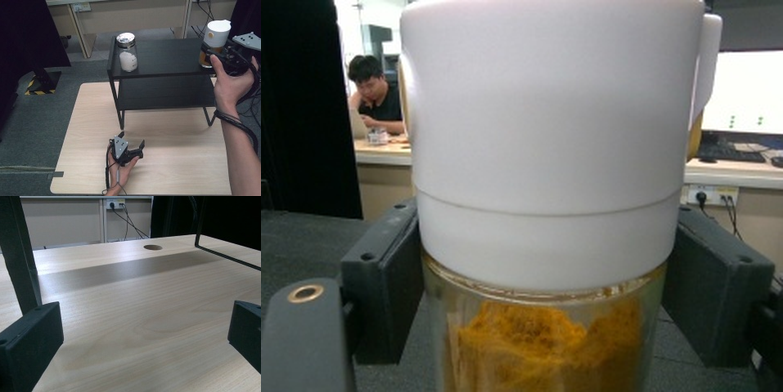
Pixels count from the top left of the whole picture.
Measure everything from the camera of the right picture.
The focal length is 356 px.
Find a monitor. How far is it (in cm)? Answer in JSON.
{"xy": [755, 90], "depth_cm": 152.7}
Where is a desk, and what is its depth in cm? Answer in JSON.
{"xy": [384, 149], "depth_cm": 156.9}
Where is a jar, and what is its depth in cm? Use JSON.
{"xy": [550, 164], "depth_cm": 5.5}
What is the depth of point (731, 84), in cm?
156.2
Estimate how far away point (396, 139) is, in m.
1.802
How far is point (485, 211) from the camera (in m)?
0.060
